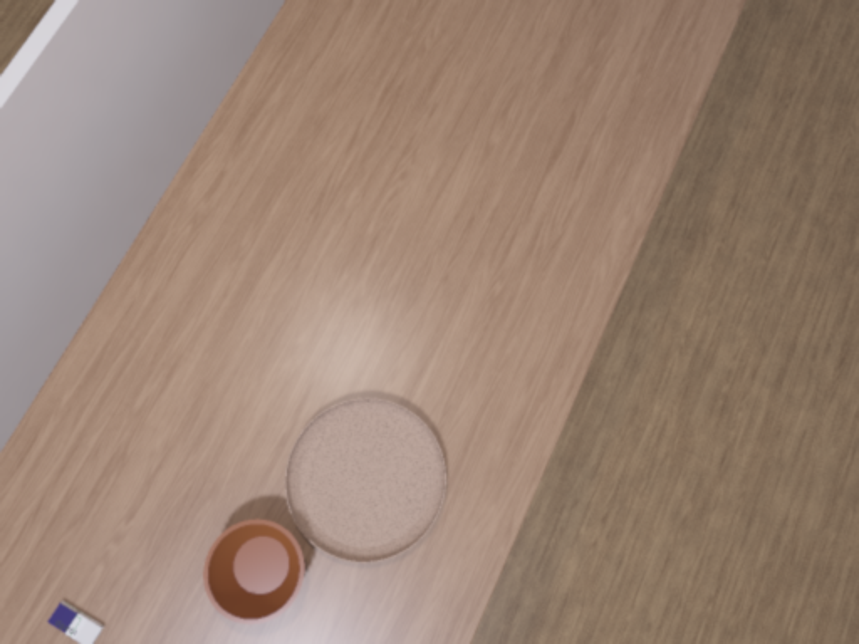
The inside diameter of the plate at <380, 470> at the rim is 7.2 inches.
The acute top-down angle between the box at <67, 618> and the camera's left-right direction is 30 deg.
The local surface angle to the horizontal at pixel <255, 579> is 0 deg.
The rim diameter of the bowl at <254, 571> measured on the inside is 3.8 inches.
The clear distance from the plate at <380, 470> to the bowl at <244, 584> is 0.6 inches.
